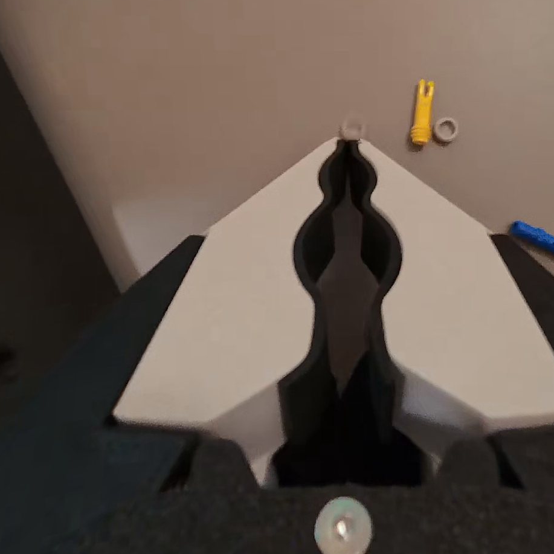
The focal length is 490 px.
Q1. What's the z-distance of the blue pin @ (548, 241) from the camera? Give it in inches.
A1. Looks like 5.4 in.

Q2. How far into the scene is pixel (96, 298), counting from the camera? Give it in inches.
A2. 5.8 in, roughly.

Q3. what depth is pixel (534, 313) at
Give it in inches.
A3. Somewhere near 3.0 in.

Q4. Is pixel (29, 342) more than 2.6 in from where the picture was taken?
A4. Yes.

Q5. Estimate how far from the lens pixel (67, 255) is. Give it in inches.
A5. It's 5.8 in away.

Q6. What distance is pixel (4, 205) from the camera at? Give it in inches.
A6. Roughly 5.7 in from the viewpoint.

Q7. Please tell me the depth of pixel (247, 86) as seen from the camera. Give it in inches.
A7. About 5.9 in from the camera.

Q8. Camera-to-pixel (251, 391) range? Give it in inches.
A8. Pixel (251, 391) sits about 2.8 in away.

